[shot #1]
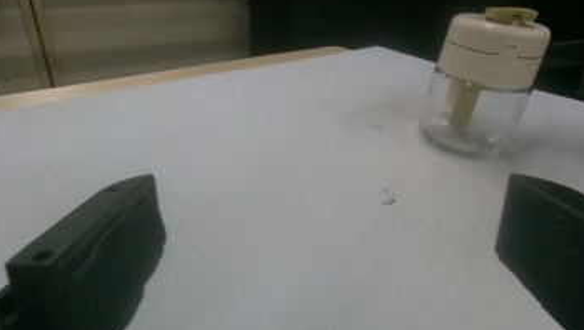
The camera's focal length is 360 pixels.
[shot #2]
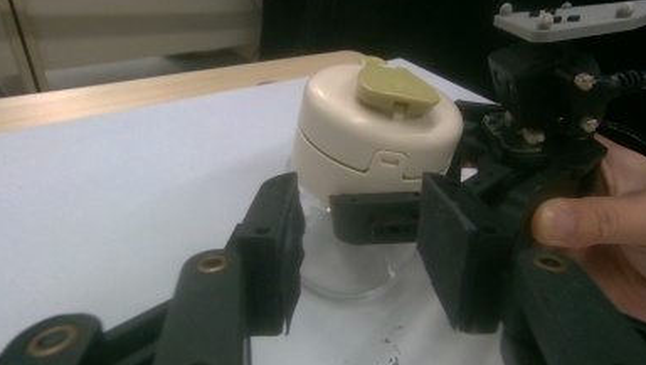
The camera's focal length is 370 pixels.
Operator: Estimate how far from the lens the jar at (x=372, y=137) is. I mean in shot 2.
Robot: about 5.8 inches
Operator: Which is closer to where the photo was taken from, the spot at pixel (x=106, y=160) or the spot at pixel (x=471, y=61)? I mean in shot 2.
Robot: the spot at pixel (x=106, y=160)
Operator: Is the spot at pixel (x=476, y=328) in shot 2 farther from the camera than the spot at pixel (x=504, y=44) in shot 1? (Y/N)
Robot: N
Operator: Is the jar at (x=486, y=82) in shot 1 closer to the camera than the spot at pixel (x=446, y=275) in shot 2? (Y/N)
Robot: N
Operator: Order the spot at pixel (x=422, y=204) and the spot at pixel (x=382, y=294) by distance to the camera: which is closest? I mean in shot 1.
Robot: the spot at pixel (x=382, y=294)
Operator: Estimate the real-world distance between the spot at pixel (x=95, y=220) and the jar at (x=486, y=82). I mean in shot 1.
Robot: about 12.5 inches
